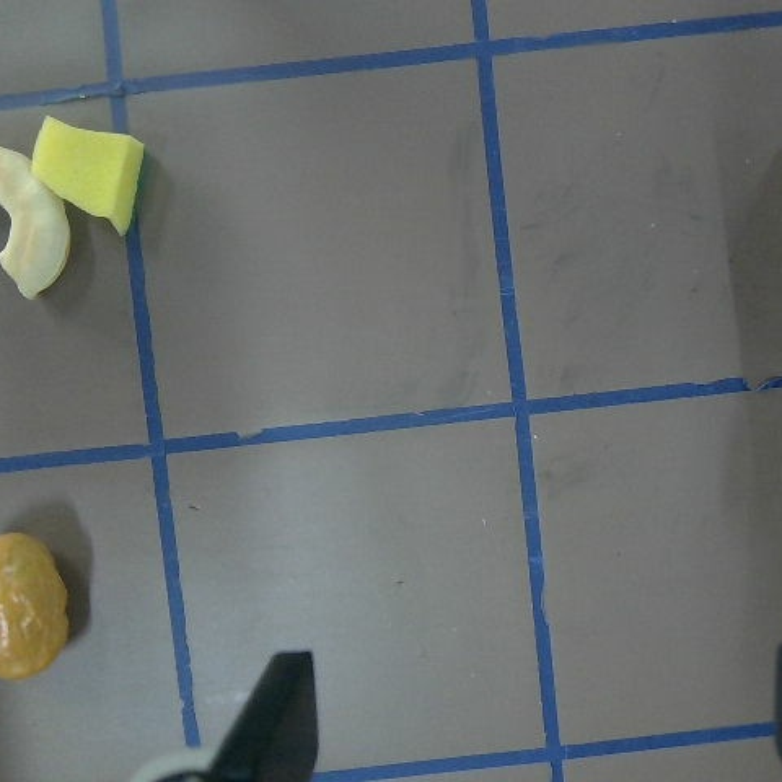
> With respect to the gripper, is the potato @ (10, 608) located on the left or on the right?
left
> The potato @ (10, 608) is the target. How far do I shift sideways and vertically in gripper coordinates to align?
left 0.303 m, down 0.103 m
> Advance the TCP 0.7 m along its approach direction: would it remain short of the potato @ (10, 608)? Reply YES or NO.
NO
